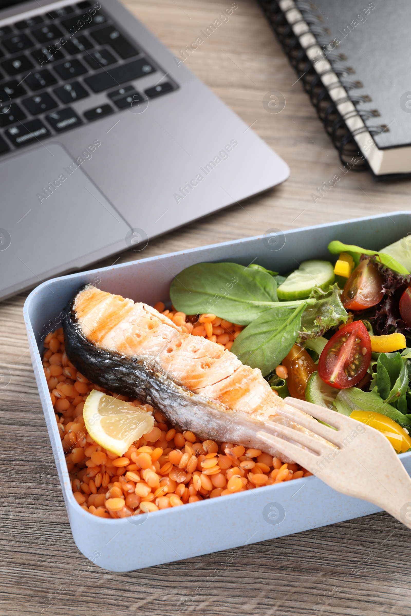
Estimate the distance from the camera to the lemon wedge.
13.6 inches
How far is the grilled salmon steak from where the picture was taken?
13.8 inches
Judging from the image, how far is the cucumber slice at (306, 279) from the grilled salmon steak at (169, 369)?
3.4 inches
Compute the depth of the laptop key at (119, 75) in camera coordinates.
18.6 inches
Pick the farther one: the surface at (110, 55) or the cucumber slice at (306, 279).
the surface at (110, 55)
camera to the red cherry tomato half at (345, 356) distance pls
14.1 inches
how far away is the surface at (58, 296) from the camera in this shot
14.6 inches
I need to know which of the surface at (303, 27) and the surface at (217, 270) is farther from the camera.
the surface at (303, 27)
